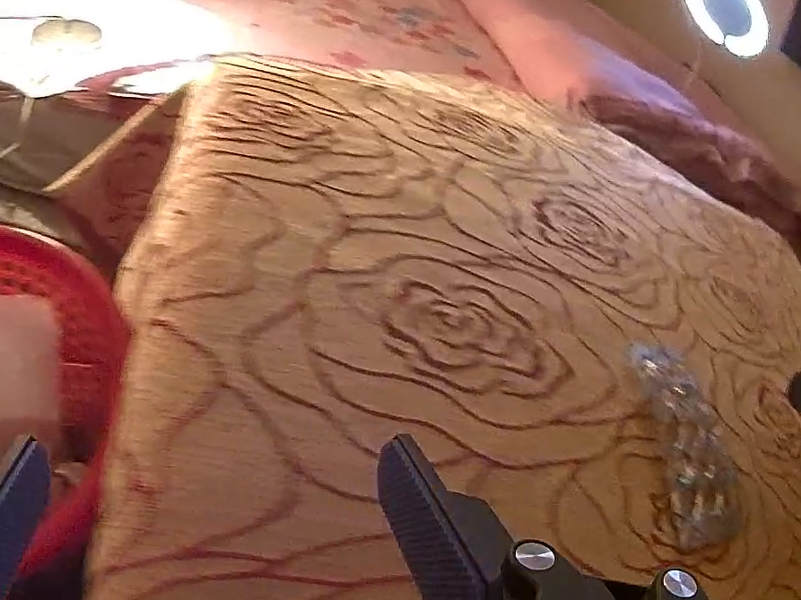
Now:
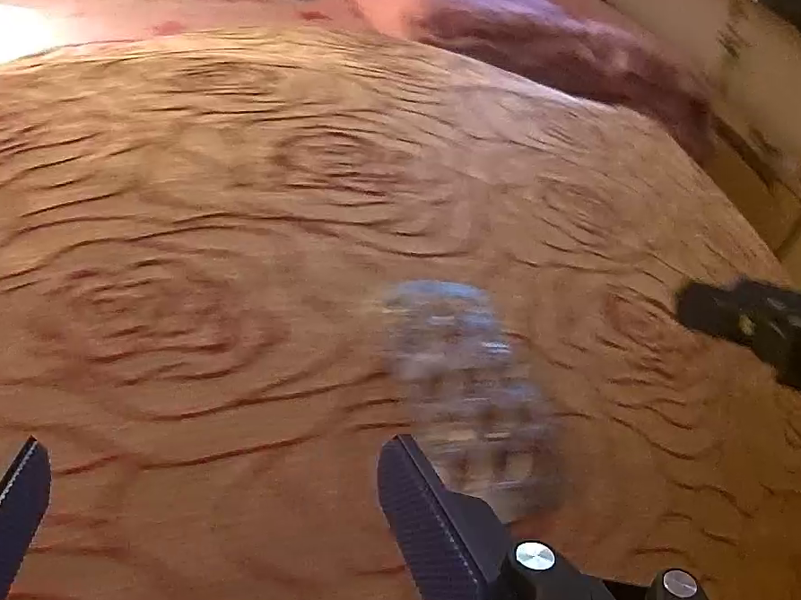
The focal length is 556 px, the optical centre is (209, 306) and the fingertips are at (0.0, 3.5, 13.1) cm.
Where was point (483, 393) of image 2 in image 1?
[699, 442]
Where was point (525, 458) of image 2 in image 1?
[721, 497]
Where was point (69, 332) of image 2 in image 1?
[415, 336]
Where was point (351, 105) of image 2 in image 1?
[575, 178]
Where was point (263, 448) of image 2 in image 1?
[567, 463]
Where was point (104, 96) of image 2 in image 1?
[378, 119]
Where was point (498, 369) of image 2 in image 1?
[707, 426]
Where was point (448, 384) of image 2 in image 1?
[682, 431]
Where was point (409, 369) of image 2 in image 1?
[663, 413]
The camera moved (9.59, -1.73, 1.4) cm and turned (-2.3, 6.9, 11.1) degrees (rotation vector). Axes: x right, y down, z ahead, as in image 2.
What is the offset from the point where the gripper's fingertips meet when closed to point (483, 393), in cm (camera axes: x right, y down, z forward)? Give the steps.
In image 1: (699, 442)
Lens distortion: too large to triangulate
Depth ≈ 16.5 cm
Right of the camera ≈ 9.0 cm
Down from the camera ≈ 2.8 cm
Offset = (right, down, depth) - fingertips = (9.0, 2.8, 16.5) - (0.0, 3.5, 13.1) = (9.0, -0.7, 3.4) cm
Is that point where the fingertips would close? no
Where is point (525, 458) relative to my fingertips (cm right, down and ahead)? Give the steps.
In image 1: (721, 497)
Lens distortion: too large to triangulate
Depth ≈ 15.1 cm
Right of the camera ≈ 10.0 cm
Down from the camera ≈ 4.8 cm
Offset = (right, down, depth) - fingertips = (10.0, 4.8, 15.1) - (0.0, 3.5, 13.1) = (10.0, 1.3, 2.0) cm
Is that point where the fingertips would close? no
